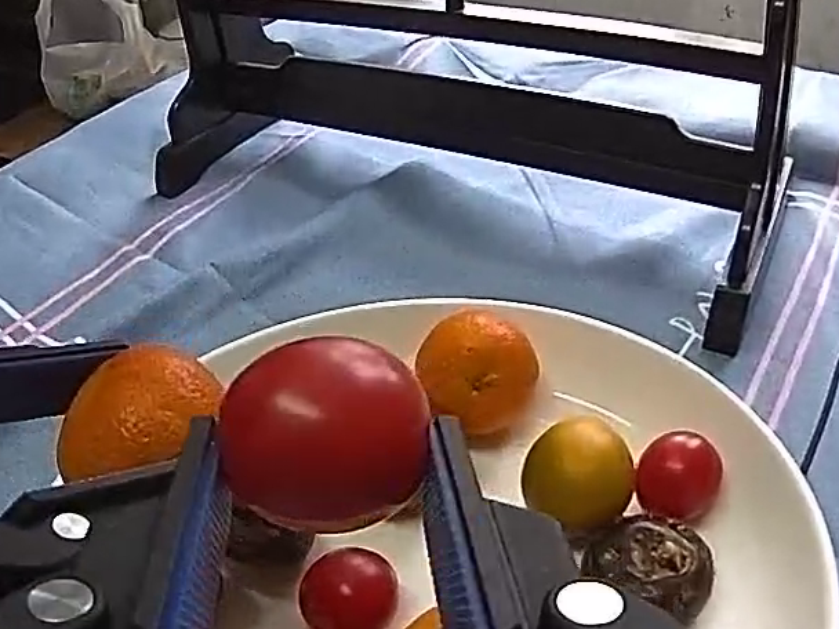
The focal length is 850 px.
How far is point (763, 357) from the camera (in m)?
0.329
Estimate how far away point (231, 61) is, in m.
0.544
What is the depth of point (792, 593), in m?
0.207
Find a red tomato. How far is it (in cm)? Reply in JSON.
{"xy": [324, 424], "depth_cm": 11.3}
